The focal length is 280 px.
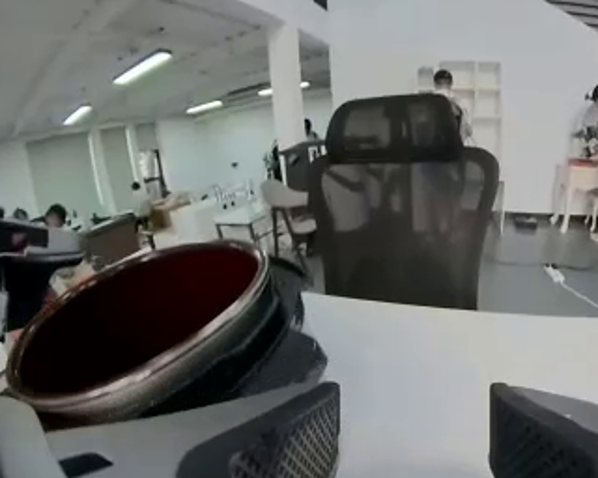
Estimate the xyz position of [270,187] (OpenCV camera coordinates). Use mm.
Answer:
(-246, -420, 2443)

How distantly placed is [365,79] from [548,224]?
291.5cm

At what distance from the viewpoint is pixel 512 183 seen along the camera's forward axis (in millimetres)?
2616

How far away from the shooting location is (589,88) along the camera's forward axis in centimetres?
180.0

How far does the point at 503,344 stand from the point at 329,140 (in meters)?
0.629

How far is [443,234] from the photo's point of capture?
65.2 cm

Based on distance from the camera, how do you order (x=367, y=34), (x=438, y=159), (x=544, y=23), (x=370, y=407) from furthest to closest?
(x=367, y=34) > (x=544, y=23) > (x=438, y=159) > (x=370, y=407)

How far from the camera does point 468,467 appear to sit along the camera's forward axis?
0.198 m

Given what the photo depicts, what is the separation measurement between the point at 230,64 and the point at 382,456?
18.642ft

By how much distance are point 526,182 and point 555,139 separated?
635mm

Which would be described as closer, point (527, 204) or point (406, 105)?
point (406, 105)

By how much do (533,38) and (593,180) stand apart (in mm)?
1782

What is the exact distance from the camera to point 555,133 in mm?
2176

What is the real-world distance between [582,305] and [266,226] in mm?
2771

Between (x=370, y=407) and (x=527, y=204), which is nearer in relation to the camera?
(x=370, y=407)

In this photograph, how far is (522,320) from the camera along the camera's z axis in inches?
13.50

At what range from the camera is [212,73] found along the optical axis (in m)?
5.083

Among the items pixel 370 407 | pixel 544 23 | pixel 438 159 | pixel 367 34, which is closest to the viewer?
pixel 370 407

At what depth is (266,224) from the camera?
2891 mm

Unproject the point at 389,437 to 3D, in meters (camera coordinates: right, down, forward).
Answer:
(0.083, 0.223, 0.265)

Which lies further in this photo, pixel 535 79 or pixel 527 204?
pixel 527 204

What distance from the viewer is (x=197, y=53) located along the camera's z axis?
3991 millimetres

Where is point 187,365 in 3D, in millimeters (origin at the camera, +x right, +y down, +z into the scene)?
(-61, 63, 148)
